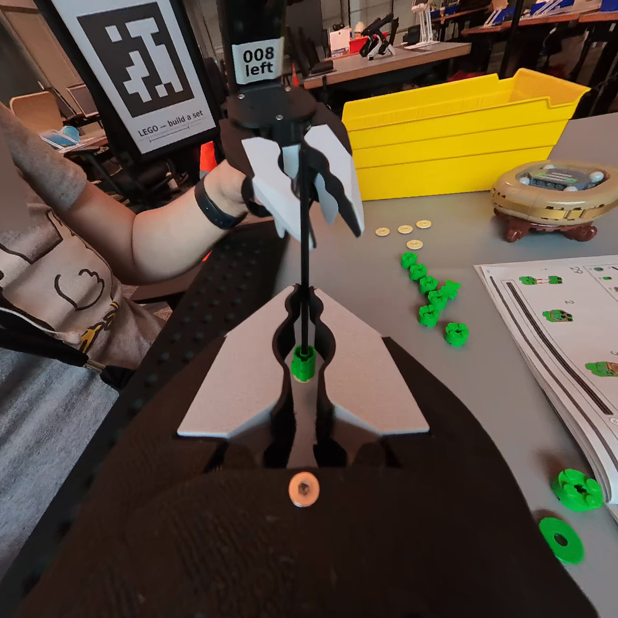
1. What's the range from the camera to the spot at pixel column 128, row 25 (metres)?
0.50
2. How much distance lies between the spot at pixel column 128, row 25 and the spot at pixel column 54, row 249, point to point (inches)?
22
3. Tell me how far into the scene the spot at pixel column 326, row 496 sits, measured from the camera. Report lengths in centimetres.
5
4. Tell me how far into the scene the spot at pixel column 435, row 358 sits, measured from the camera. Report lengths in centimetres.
20
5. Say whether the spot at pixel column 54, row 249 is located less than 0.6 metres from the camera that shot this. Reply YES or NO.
YES
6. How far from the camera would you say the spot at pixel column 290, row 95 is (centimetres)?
21
